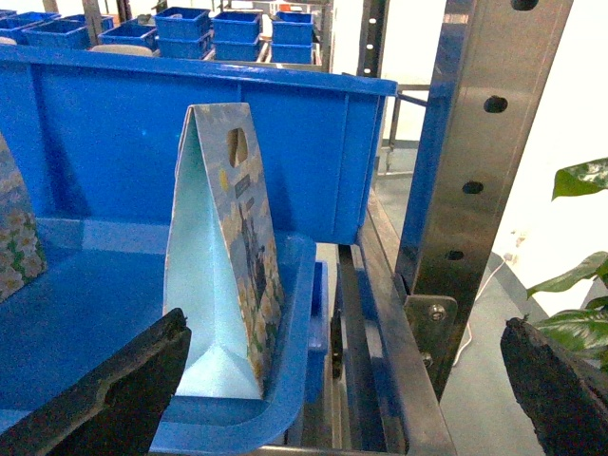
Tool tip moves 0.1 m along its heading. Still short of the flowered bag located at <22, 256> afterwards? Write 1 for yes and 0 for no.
1
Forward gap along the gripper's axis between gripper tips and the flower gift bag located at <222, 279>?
roughly 0.084 m
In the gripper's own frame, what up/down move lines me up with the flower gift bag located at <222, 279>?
0.050 m down
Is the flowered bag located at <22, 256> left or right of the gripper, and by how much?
0.258 m left
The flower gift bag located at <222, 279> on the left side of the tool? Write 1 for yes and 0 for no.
1
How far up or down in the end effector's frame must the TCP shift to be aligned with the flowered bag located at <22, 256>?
0.104 m down
